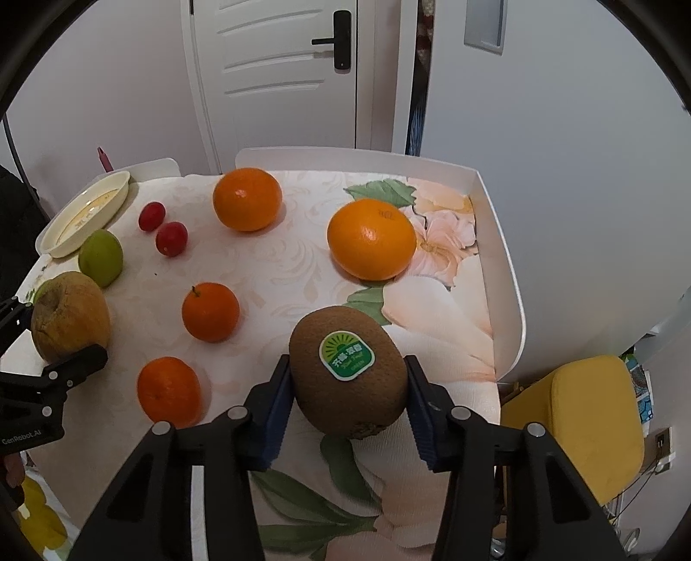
The green sticker @ [347, 356] sits ten centimetres from the camera.
The surface at [388, 129] is at a depth of ninety-four centimetres.
The camera's distance to the surface at [392, 390] comes out to nine centimetres.
